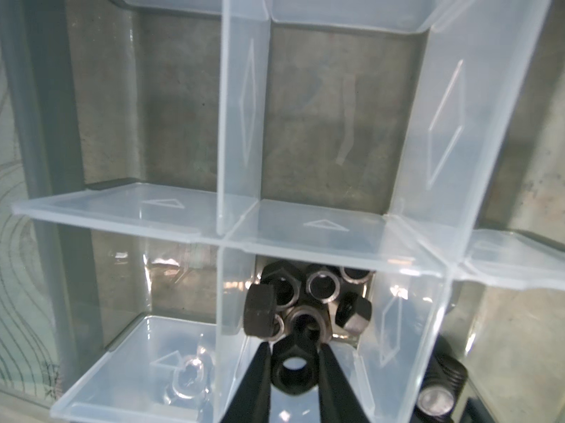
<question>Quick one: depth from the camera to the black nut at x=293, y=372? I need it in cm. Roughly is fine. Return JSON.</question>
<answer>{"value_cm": 9}</answer>
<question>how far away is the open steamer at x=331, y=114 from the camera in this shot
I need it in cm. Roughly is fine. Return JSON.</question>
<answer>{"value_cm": null}</answer>
